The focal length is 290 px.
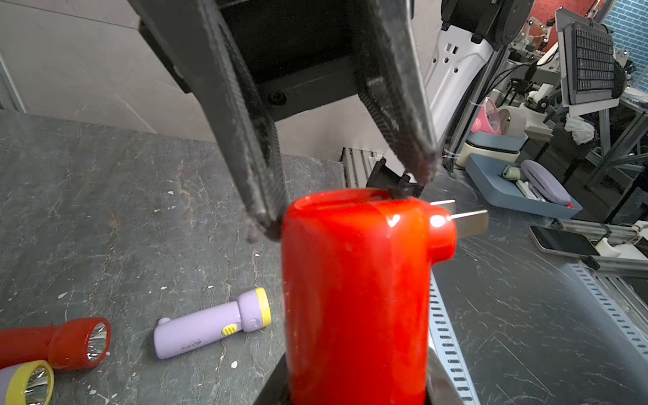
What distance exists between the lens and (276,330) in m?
0.386

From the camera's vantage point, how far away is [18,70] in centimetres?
67.1

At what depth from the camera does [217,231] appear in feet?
1.641

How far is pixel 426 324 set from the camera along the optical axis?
0.064 metres

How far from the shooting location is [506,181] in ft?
2.501

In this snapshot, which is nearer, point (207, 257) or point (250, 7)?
point (250, 7)

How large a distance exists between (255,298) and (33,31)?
68.3 centimetres

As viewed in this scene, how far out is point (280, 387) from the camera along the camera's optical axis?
0.265ft

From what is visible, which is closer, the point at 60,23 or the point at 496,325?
the point at 496,325

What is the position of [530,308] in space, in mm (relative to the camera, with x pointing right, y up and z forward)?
(358, -172, 457)

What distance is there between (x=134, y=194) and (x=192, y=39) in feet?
1.791

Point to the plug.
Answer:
[465, 218]

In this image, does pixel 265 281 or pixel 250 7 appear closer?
pixel 250 7

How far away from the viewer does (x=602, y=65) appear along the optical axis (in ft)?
1.956

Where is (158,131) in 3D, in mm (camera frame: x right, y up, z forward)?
(-392, 159, 750)

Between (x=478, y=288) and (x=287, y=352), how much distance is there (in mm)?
505

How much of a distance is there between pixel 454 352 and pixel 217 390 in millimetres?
303

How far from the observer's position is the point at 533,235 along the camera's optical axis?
0.609 meters
